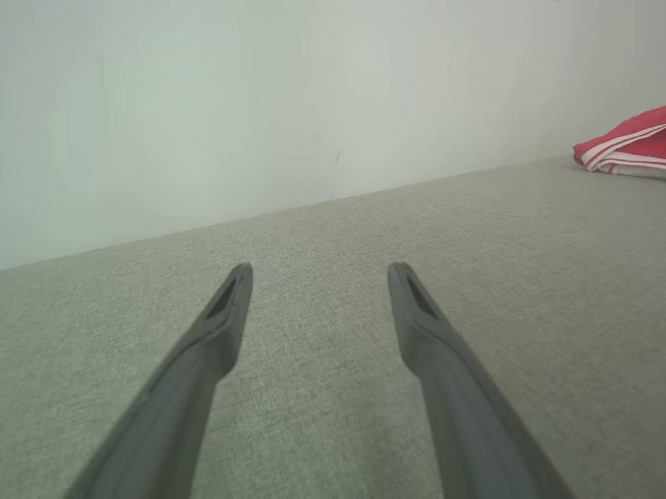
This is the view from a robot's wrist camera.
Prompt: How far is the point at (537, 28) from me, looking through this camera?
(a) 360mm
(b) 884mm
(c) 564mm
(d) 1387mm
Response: c

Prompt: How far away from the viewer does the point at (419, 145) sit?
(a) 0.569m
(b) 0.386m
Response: a

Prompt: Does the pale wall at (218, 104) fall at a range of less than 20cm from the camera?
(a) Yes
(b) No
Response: b

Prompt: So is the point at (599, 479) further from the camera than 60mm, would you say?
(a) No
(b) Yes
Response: b

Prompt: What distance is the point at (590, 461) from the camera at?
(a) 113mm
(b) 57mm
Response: a

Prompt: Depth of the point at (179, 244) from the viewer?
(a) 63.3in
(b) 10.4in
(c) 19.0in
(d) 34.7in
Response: b

